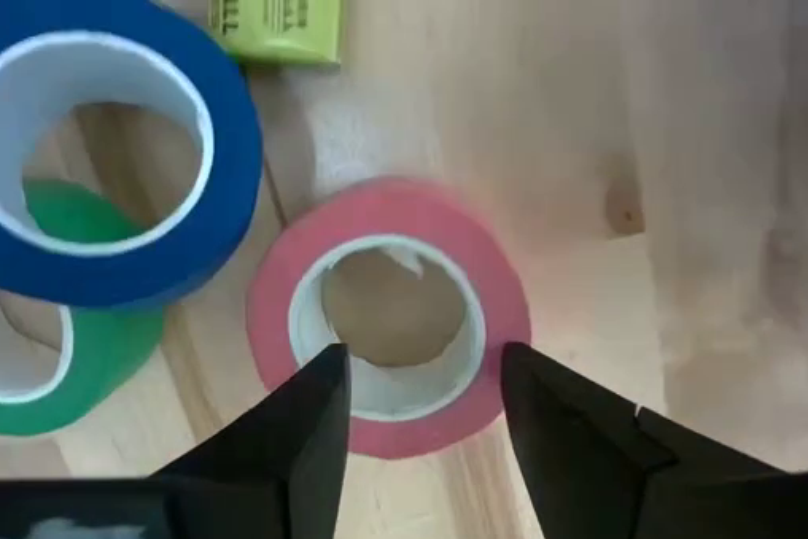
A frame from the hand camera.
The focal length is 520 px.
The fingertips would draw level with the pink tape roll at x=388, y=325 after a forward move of 2.9 centimeters.
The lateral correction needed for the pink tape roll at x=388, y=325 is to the left.
